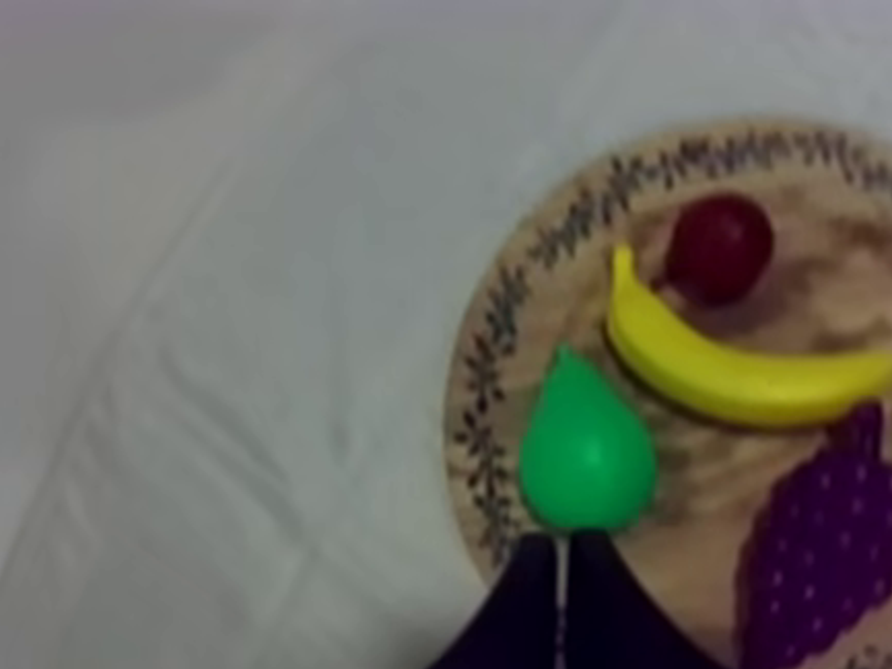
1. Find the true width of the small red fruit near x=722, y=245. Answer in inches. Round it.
~2 inches.
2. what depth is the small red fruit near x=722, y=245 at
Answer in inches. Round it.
~15 inches.
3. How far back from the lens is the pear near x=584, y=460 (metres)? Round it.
~0.35 metres.
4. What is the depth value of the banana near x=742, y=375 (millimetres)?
~361 millimetres.
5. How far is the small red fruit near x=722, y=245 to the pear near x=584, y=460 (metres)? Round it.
~0.12 metres.
